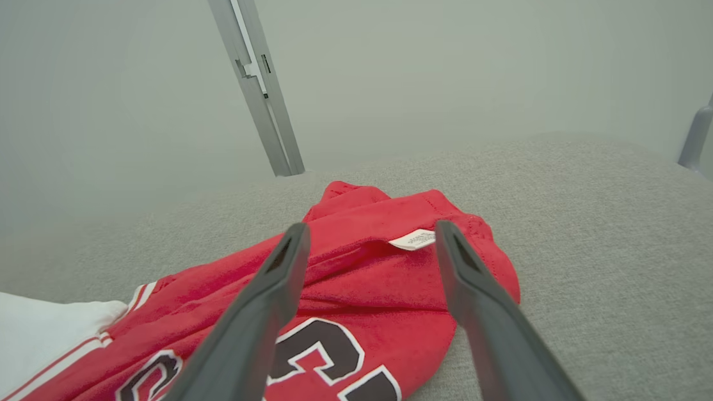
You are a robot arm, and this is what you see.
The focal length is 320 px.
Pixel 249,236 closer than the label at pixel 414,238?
no
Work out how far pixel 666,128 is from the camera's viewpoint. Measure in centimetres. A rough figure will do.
Roughly 72 cm.
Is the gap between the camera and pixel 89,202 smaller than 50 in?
yes
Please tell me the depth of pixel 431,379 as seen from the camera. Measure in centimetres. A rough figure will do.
About 18 cm from the camera.
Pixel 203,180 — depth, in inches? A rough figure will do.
Roughly 31 in.
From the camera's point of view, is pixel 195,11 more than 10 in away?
yes
